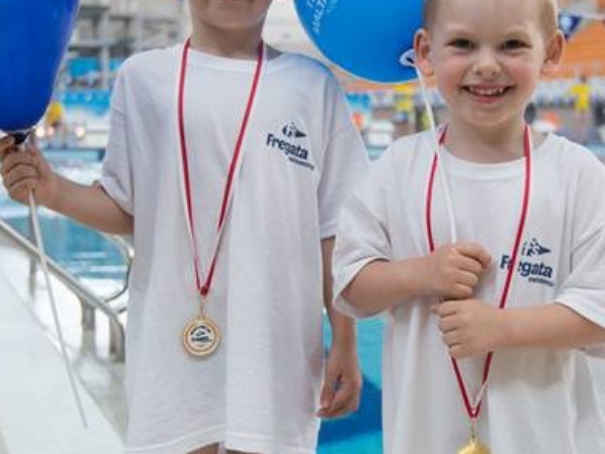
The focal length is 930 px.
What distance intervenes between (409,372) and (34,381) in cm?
255

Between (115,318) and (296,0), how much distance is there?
70.4 inches

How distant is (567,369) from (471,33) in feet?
1.62

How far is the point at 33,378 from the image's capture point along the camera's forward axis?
3640 mm

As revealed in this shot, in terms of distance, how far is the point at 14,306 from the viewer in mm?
4971

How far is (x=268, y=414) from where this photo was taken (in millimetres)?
1429

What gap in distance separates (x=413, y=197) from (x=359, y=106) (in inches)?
866

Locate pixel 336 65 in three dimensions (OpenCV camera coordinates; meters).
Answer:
(0.06, -0.28, 1.63)

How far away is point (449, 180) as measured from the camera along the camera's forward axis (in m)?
1.36

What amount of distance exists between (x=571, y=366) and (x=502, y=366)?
0.11 meters

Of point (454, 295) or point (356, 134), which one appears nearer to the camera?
point (454, 295)

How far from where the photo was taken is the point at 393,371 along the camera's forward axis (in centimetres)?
141

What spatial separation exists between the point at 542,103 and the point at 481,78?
2763 centimetres

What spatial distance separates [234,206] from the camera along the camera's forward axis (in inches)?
57.1

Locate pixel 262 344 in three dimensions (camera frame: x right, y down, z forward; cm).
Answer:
(-6, 18, 143)

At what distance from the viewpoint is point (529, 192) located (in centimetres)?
132

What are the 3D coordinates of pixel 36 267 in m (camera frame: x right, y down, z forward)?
(-1.55, 0.23, 5.46)

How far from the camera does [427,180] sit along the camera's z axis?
137 centimetres

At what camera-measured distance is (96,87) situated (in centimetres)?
2323
